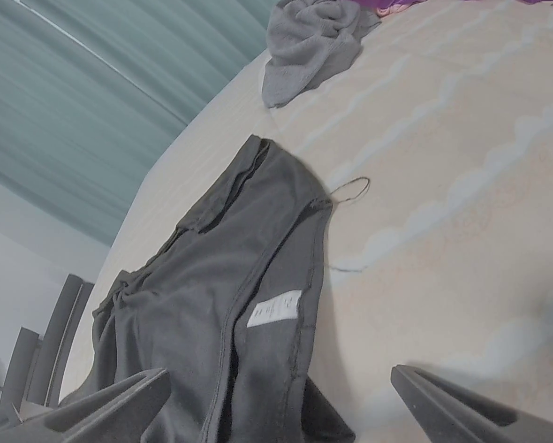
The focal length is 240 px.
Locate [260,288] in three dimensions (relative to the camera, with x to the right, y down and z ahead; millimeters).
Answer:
(-12, 48, 170)

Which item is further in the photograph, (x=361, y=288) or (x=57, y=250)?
(x=57, y=250)

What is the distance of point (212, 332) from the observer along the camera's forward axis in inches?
6.88

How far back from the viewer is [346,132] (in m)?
0.208

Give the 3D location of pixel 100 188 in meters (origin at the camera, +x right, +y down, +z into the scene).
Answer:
(-1.479, -0.311, 1.787)

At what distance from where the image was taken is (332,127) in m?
0.227

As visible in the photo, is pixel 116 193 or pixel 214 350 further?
pixel 116 193

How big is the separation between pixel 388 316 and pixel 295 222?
3.74 inches

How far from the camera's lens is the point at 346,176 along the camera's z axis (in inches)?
7.00

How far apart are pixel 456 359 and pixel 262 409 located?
9.1 cm

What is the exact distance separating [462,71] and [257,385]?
266mm

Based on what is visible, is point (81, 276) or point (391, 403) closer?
point (391, 403)

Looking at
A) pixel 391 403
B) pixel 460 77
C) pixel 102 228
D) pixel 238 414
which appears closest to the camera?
pixel 391 403

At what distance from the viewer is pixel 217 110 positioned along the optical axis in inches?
31.01

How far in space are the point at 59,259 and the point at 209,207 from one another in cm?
247.8

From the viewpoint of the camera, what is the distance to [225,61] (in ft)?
4.329

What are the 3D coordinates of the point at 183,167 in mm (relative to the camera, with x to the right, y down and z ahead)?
(-244, -146, 619)

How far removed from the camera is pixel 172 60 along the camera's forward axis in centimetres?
126.9

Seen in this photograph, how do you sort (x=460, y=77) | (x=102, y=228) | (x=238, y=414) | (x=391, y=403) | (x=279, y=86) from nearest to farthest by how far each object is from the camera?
(x=391, y=403) < (x=238, y=414) < (x=460, y=77) < (x=279, y=86) < (x=102, y=228)

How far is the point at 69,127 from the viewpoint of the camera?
4.583 feet

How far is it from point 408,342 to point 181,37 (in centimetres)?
168.2

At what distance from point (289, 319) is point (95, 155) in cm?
209.7

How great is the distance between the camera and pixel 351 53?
27.9 cm
